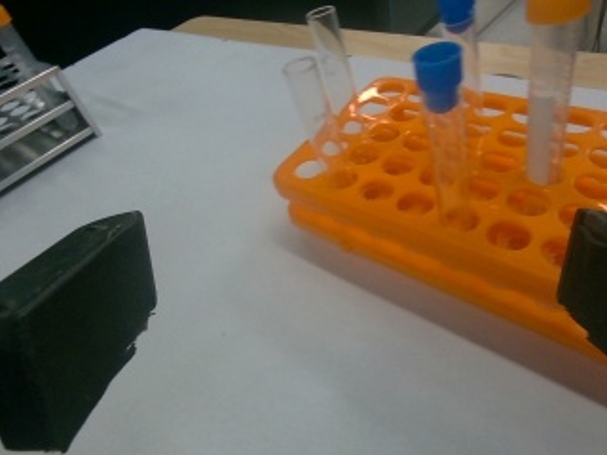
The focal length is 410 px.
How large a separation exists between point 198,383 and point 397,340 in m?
0.10

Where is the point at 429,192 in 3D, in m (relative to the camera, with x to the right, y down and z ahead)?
(0.062, -0.017, 0.200)

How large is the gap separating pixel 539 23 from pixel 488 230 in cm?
8.2

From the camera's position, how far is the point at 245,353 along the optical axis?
0.22m

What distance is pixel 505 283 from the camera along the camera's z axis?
0.561ft

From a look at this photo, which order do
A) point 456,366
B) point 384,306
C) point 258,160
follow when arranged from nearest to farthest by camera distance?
point 456,366 < point 384,306 < point 258,160

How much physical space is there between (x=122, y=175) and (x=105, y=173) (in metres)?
0.02

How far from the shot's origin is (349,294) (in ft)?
0.75

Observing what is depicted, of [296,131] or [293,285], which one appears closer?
[293,285]

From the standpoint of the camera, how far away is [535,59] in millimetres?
156

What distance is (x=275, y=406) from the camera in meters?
0.19

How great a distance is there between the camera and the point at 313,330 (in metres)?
0.22

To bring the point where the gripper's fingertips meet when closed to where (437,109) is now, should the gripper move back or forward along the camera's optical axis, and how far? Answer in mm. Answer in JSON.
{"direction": "forward", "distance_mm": 30}

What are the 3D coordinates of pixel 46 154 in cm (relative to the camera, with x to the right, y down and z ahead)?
(-24.1, -6.9, 39.9)

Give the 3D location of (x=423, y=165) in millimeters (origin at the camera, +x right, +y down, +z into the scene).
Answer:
(64, -32, 214)

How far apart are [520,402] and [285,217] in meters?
0.17

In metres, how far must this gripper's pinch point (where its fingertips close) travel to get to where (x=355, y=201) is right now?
0.10

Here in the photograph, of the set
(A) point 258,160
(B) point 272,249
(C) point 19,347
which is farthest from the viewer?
(A) point 258,160

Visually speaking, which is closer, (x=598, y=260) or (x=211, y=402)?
(x=598, y=260)

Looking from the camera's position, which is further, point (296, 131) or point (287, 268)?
point (296, 131)

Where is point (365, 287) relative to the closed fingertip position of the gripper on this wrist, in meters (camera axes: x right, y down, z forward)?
(0.020, 0.027, 0.117)

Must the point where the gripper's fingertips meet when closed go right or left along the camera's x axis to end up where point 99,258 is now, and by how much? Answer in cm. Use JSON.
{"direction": "left", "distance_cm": 4.9}

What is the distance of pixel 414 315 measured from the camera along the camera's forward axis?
21.0cm

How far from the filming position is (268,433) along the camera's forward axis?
0.610 feet

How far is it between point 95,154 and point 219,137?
0.12m

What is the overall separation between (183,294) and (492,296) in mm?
175

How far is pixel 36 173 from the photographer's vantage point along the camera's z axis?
0.40m
